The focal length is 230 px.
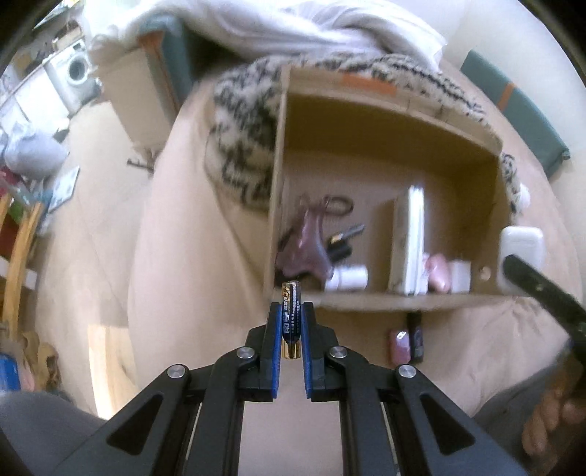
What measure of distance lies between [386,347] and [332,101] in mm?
264

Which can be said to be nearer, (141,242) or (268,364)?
(268,364)

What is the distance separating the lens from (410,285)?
0.21 metres

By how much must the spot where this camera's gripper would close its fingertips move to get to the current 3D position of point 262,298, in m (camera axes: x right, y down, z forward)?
(-0.030, 0.017, 0.104)

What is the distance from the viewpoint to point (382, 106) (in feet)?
0.57

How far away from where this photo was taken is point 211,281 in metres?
0.24

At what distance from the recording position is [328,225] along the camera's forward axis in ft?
0.85

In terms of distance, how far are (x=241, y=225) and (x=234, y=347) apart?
0.462 ft

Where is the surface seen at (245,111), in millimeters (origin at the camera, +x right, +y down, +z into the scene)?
(-58, -177, 247)

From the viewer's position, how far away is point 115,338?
0.49 m

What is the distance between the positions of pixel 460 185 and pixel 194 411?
0.40 m

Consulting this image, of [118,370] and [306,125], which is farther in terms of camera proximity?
[118,370]

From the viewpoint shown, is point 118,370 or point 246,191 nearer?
point 246,191

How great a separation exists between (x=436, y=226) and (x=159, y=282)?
368mm

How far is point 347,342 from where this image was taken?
0.22 meters

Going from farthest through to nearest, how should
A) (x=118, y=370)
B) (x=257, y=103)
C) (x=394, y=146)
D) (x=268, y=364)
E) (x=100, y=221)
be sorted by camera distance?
(x=100, y=221) → (x=118, y=370) → (x=257, y=103) → (x=394, y=146) → (x=268, y=364)

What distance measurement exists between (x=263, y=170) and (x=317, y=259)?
0.397 feet

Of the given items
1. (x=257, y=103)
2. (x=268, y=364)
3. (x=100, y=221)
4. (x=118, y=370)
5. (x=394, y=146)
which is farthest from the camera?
(x=100, y=221)

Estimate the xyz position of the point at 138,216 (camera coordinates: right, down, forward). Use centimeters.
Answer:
(-63.3, -13.4, 78.2)

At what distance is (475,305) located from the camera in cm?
16.1

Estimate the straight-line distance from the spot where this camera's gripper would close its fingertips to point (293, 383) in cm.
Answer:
12.7

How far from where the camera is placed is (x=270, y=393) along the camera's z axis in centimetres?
6.6

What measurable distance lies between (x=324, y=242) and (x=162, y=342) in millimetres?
219

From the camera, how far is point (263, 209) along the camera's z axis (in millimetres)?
274

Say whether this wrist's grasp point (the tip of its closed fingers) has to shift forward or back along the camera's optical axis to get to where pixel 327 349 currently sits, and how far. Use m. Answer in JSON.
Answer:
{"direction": "back", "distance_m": 0.050}

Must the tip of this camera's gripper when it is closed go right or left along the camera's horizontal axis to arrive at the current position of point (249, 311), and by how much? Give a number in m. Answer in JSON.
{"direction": "left", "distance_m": 0.043}

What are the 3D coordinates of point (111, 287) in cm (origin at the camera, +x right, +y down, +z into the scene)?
(-69.5, 15.1, 66.5)
